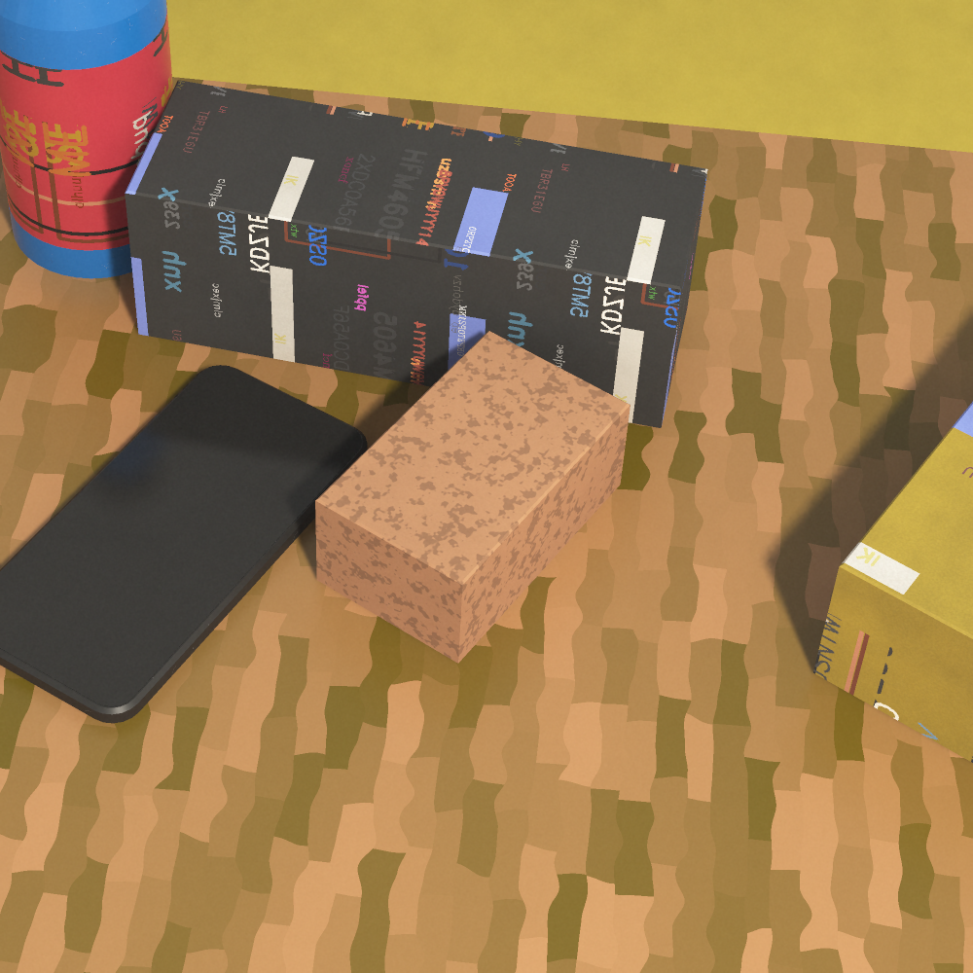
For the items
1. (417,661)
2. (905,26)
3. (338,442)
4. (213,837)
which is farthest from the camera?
(905,26)

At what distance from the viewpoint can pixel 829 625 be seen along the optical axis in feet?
2.568

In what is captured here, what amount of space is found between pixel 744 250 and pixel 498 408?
0.567 feet

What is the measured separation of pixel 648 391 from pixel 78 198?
227 millimetres

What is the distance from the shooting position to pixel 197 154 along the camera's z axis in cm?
85.8

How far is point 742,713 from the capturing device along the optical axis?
0.792 meters

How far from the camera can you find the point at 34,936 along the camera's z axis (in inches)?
28.54

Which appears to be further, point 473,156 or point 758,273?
point 758,273

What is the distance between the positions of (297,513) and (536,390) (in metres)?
0.095

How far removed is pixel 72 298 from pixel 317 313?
0.107 meters

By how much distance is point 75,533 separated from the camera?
0.821 m

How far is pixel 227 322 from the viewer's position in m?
0.883

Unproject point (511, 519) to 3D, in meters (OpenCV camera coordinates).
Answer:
(0.008, 0.011, 0.787)

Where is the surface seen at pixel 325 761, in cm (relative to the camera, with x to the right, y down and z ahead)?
(-5.3, 9.0, 77.2)

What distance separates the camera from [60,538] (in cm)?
82.0

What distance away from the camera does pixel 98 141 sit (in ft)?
2.846

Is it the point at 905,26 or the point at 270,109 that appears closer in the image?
the point at 270,109
